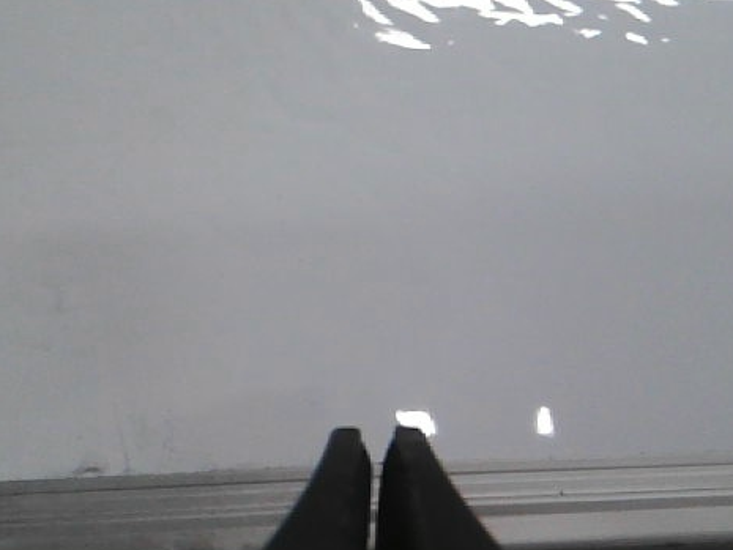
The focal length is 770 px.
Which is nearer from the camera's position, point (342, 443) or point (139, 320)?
point (342, 443)

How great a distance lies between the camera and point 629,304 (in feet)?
0.562

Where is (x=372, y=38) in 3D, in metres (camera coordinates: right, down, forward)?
(0.001, -0.055, 0.179)

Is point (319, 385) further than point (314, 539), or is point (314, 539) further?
point (319, 385)

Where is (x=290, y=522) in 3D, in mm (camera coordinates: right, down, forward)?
(-8, 27, 85)

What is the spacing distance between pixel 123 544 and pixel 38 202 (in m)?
0.074

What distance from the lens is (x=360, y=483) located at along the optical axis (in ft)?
0.308

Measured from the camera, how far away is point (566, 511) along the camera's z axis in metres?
0.164

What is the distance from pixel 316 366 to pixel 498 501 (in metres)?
0.048

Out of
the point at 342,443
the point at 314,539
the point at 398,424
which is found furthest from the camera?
the point at 398,424

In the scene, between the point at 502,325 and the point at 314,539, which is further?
the point at 502,325

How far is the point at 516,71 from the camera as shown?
18.1 cm

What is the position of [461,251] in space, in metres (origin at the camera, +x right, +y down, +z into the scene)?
(0.021, -0.005, 0.172)

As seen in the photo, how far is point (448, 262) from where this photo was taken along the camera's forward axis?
17.2cm

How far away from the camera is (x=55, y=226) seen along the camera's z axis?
171mm

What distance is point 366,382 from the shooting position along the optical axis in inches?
6.62

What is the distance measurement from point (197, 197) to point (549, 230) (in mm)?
79

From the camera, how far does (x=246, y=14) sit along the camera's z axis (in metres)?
0.176

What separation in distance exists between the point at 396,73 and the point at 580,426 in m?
0.088

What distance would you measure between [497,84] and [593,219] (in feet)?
0.126

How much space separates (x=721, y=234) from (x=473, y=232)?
0.057m

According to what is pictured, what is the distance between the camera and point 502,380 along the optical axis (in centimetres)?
16.9

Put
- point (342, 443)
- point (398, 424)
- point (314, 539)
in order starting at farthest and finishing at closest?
point (398, 424)
point (342, 443)
point (314, 539)
